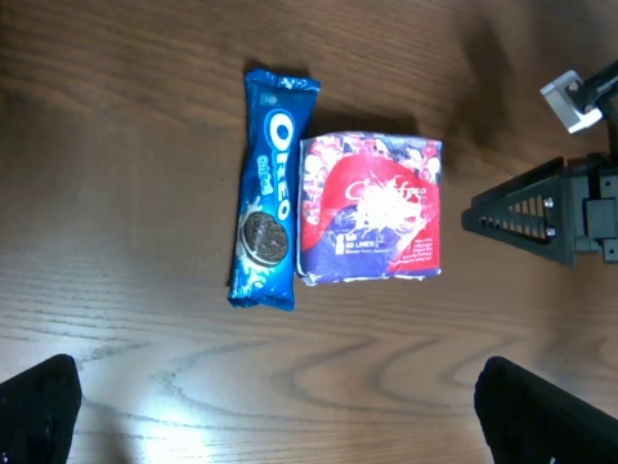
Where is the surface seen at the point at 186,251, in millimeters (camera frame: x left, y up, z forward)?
(104, -17, 344)

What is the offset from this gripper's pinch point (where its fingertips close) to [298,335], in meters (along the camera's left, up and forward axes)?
(0.002, -0.064, 0.300)

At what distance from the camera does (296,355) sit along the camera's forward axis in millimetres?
396

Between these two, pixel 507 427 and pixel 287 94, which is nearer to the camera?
pixel 507 427

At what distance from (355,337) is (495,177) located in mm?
232

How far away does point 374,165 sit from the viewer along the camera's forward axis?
1.128 ft

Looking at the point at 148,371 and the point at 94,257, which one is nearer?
the point at 94,257

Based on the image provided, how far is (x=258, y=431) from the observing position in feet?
1.27

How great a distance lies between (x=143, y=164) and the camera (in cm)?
32.4

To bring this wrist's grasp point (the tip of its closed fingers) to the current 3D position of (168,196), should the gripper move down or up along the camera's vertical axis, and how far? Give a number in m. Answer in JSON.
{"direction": "up", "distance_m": 0.063}

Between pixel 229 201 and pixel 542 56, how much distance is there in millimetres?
390

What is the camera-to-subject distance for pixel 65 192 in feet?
0.99

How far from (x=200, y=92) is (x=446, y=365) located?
0.38m

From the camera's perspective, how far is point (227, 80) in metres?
0.34

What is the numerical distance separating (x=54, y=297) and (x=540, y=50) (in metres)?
0.55

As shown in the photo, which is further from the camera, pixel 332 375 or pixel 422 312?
pixel 422 312

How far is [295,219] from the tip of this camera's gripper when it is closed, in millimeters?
254

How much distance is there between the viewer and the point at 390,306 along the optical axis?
434 mm

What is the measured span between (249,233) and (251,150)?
2.68 inches

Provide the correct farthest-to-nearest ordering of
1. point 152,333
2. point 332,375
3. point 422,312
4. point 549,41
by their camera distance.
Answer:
point 549,41, point 422,312, point 332,375, point 152,333

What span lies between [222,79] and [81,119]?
0.378ft

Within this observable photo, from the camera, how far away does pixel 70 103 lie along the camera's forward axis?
0.30 meters

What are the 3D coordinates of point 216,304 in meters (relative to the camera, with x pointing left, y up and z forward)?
(0.081, -0.064, 0.360)

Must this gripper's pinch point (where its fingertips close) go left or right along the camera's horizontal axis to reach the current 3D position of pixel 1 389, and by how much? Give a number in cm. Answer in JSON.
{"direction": "left", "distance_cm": 4.6}

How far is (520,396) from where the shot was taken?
8.3 centimetres

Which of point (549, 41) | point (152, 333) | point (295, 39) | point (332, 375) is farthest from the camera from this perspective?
point (549, 41)

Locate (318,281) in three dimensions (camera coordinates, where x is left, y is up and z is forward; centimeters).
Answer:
(-0.7, -4.1, 34.6)
